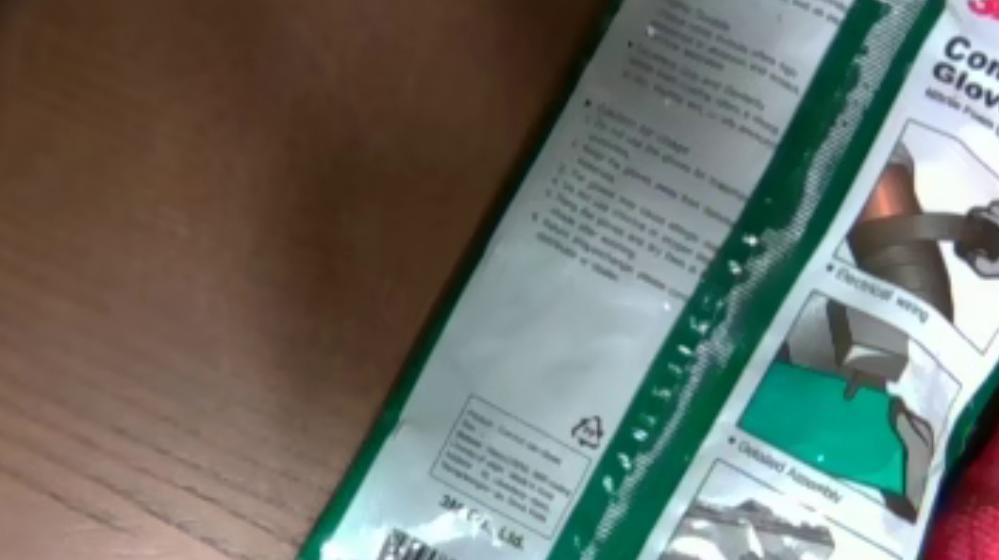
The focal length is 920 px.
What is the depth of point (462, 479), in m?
0.225
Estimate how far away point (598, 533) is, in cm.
22.2
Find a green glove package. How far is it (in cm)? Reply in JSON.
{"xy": [875, 83], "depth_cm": 22.1}
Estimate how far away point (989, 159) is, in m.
0.221
